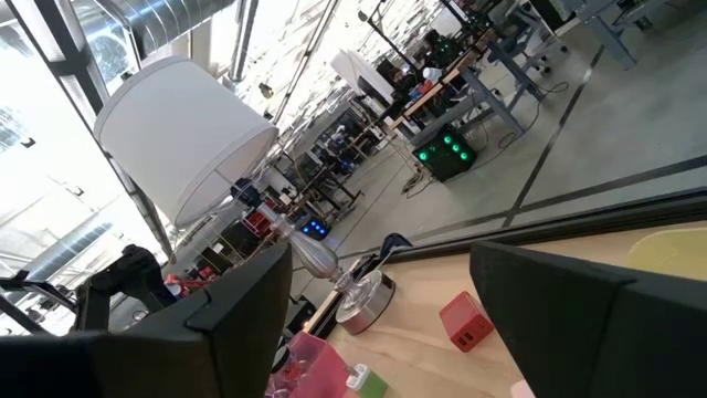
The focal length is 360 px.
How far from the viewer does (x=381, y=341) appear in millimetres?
564

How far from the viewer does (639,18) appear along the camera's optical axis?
2.776m

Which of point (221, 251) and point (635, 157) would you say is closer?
point (635, 157)

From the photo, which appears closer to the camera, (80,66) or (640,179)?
(640,179)

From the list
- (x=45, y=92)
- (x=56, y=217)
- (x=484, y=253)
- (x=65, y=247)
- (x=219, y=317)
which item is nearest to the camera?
(x=219, y=317)

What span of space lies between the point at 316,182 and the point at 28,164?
3063 millimetres

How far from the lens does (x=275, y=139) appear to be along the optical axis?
0.655 m

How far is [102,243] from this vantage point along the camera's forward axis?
15.478ft

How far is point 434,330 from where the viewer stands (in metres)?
0.478

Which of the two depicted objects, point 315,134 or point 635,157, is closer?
point 635,157

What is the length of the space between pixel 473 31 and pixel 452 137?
91.8cm

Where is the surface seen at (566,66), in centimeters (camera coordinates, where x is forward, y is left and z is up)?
(343.9, -205.9, 126.2)

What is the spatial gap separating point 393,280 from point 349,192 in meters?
4.470

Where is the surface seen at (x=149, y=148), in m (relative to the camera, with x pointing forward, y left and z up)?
(0.553, 0.315, 0.076)

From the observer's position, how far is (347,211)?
531.3 cm

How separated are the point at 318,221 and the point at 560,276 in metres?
5.040

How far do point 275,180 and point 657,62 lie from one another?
4.103m

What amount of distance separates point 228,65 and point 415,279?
410.0 centimetres

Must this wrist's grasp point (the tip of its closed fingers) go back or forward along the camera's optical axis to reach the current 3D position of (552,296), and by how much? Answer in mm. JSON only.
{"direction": "back", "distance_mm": 38}

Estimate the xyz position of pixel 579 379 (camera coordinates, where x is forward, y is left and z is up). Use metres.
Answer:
(0.066, -0.042, -0.034)

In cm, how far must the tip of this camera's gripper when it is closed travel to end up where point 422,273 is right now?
54.1

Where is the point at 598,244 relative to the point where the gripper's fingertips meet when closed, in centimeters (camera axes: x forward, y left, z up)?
(25.1, -23.8, -2.9)

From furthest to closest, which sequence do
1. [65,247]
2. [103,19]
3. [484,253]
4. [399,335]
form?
[65,247] > [103,19] > [399,335] > [484,253]

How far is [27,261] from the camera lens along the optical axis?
13.568ft

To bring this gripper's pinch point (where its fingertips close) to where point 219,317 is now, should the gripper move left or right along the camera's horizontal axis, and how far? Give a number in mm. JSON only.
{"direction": "left", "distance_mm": 34}

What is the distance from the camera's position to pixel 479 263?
102 millimetres

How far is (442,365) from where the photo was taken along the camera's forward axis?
0.410 m
